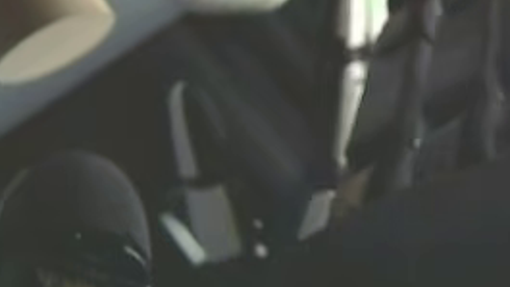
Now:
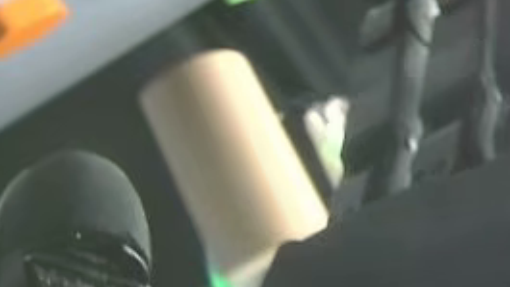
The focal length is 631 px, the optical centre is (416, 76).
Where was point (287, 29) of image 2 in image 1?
[286, 26]
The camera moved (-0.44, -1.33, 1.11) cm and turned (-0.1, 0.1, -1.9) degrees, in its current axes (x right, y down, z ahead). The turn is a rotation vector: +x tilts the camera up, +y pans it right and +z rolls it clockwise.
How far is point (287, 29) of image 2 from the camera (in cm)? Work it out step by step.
Match in image 1: (286, 26)
Lens distortion: small
Without the rotation = (286, 26) rotated by (0.1, -0.1, 1.9) degrees = (287, 21)
Disparity in y = 21 - 29 = -8 px, too small to triangulate
Estimated depth ~ 91.3 cm
